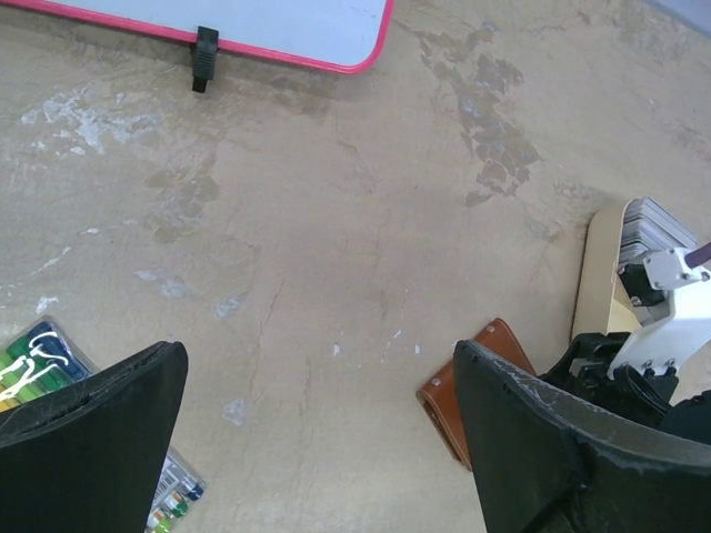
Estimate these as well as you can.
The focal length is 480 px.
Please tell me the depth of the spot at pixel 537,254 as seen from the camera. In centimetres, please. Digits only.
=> 46.2
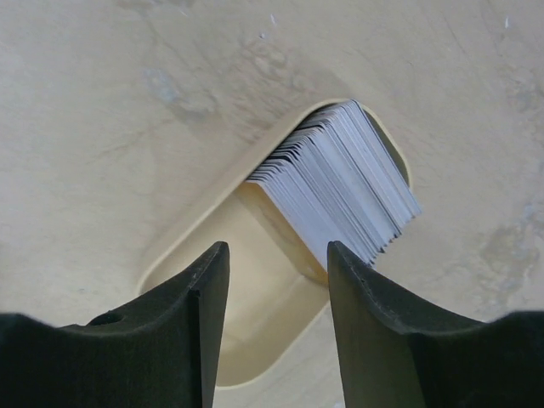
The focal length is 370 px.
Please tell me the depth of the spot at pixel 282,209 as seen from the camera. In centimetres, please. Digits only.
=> 19.6
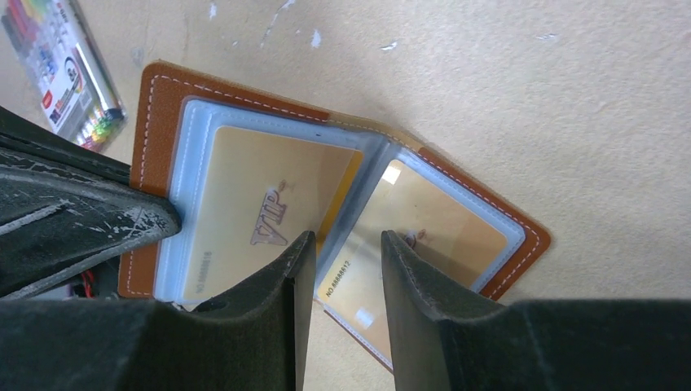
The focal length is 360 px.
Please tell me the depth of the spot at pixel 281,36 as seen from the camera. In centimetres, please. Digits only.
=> 16.4
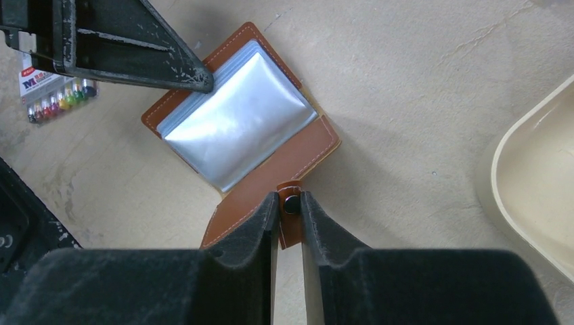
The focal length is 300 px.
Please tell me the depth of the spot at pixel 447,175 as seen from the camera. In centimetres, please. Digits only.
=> 18.4
